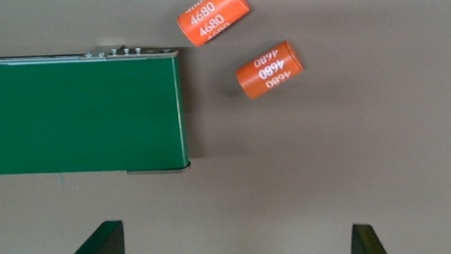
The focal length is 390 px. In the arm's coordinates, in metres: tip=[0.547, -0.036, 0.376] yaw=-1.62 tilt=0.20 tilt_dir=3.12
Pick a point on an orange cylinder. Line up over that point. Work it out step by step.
Orange cylinder: pixel (211, 15)
Going straight down, the gripper lands at: (254, 48)
Offset right in the picture: about -0.050 m
Offset up in the picture: about 0.049 m
Picture right, in the arm's axes = (cos(yaw), sin(yaw)) = (cos(-1.62), sin(-1.62)) = (-0.049, -0.999)
Picture up, in the arm's axes = (-sin(yaw), cos(yaw)) = (0.999, -0.049)
Move = offset right * picture right + offset up * picture up = -0.050 * (-0.049, -0.999) + 0.049 * (0.999, -0.049) = (0.051, 0.048) m
Goal = tip + move = (0.547, -0.036) + (0.051, 0.048) = (0.598, 0.012) m
Length of the move = sqrt(0.051^2 + 0.048^2) = 0.070 m
Lined up before moving (within 0.02 m)? 0.070 >= 0.02, so no
